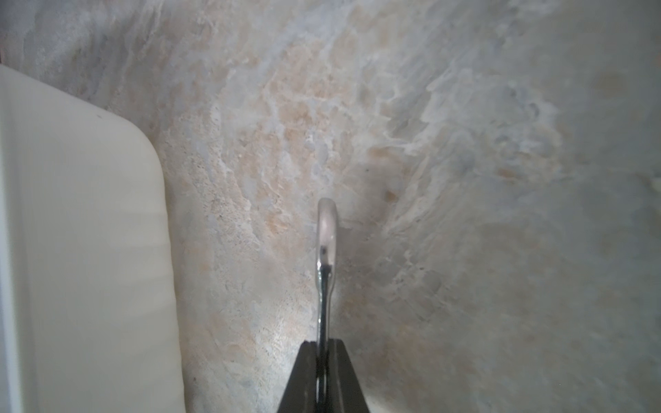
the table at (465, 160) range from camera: 88 millimetres
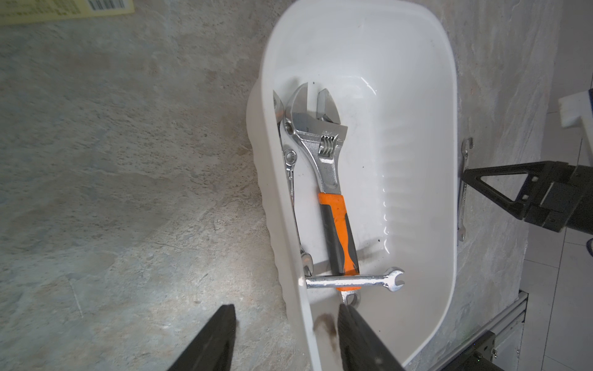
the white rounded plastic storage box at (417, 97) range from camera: 169 millimetres
